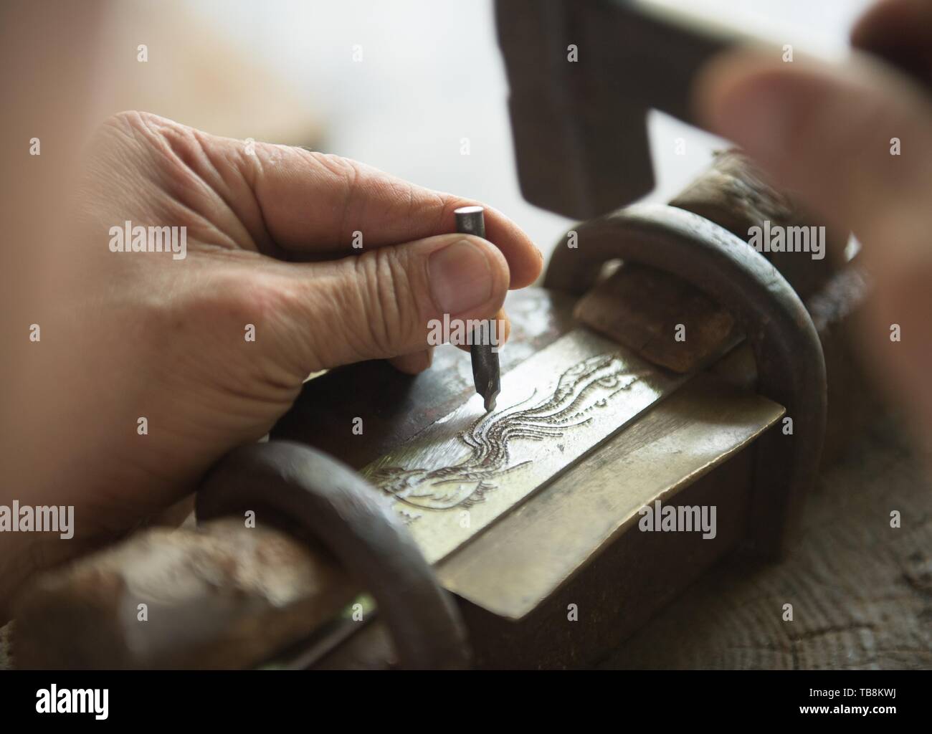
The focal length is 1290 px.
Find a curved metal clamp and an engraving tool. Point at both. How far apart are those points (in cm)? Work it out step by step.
Curved metal clamp: at (757, 320), depth ≈ 35.9 cm
Engraving tool: at (484, 330), depth ≈ 35.5 cm
Offset in the image plane ≈ 7.6 cm
Depth offset = 35.9 − 35.5 = 0.4 cm
Total distance = √(offset in the image plane² + depth offset²) = √(7.6² + 0.4²) = 7.6 cm
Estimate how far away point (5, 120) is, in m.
0.307
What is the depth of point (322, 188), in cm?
35.9
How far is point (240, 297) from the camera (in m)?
0.324
